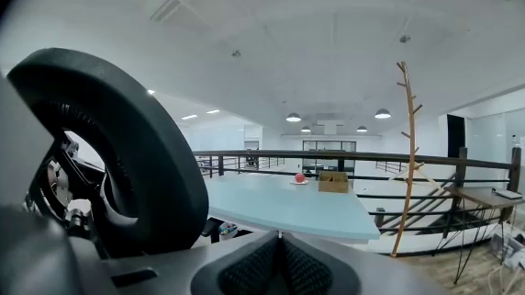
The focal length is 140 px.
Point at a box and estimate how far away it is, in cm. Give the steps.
Pixel: (332, 182)
Edges: (318, 181), (348, 181)
Size in the image = 348 − 318 = 30 px
True size ≈ 20.6 cm
Distance = focal length × true size ÷ size in the image = 140 × 20.6 ÷ 30 = 96.1 cm
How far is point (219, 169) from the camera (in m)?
1.759
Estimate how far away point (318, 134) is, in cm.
792.4
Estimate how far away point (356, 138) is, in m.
7.450
